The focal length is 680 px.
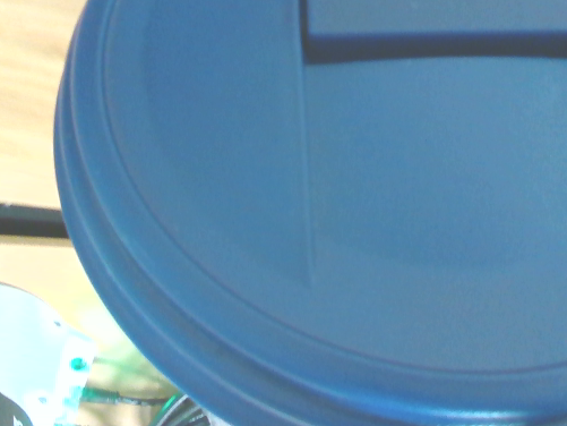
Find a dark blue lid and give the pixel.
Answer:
[363,180]

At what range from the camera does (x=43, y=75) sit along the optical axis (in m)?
0.38

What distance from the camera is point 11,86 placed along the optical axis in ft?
1.24

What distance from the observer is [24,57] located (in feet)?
1.22

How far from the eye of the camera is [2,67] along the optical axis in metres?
0.37

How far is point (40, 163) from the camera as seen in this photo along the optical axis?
406 millimetres

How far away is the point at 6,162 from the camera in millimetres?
402
